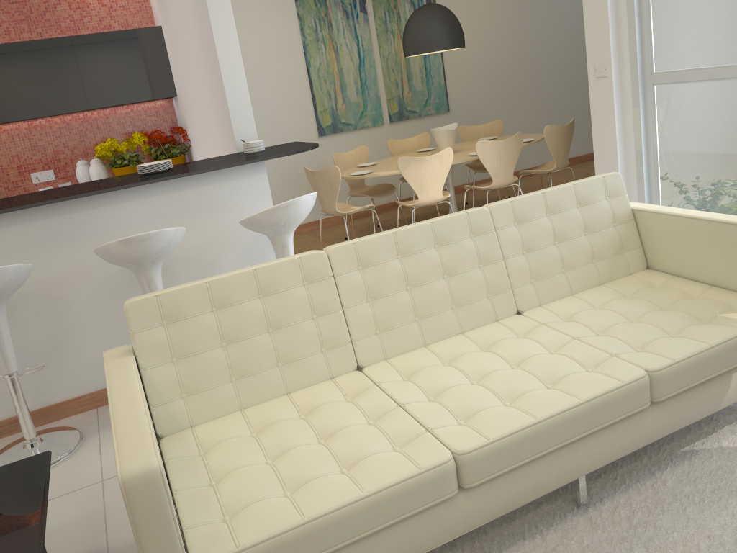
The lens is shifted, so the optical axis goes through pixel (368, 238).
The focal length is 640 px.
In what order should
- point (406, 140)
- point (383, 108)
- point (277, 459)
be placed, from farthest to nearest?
point (383, 108) > point (406, 140) > point (277, 459)

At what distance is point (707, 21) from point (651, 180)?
3.96 ft

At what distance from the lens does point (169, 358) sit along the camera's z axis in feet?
7.54

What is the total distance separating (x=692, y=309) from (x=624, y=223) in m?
0.62

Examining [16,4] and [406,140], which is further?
[406,140]

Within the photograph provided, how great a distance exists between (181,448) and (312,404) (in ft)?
1.55

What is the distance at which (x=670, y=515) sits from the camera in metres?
2.11

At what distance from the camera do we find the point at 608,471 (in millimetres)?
2368

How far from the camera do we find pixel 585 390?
2123mm

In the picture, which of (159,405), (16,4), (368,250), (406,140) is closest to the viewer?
(159,405)

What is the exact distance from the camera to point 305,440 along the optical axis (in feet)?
6.92

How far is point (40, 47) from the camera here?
18.5 ft

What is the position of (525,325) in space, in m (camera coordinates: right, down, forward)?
(0.66, 0.37, 2.70)

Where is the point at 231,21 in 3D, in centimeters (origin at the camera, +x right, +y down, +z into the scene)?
(-91, -144, 422)

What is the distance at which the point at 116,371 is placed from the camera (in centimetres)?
213

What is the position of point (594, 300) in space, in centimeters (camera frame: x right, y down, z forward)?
(101, 28, 285)

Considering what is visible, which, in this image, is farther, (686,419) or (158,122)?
(158,122)

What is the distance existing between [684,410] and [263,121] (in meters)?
5.49

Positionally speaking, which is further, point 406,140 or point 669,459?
point 406,140

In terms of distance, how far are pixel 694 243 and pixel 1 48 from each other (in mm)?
5603

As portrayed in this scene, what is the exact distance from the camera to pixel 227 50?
424 centimetres

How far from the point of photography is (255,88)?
6.81 meters

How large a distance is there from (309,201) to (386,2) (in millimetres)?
4607
